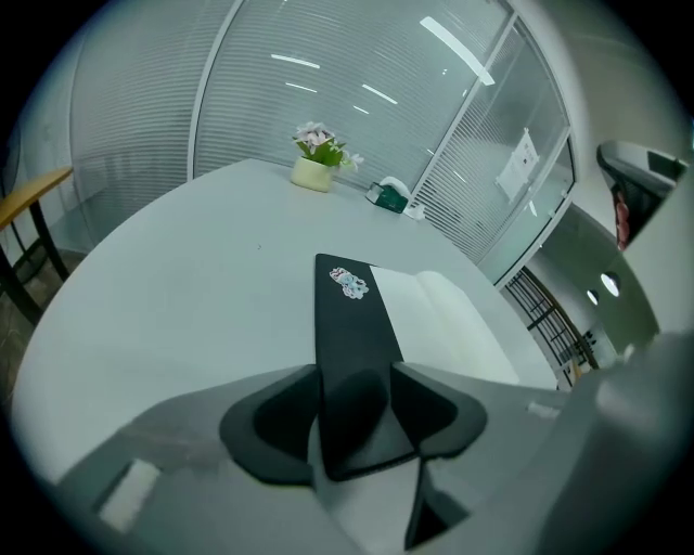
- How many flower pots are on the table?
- Just one.
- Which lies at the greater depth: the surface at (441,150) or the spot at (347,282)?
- The surface at (441,150)
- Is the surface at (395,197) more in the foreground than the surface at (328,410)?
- No
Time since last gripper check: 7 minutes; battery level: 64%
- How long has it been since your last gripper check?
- It has been 7 minutes since my last gripper check.
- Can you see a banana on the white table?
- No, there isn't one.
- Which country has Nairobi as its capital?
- Kenya.
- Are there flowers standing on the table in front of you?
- Yes, there is a pot of flowers near the far edge of the table.
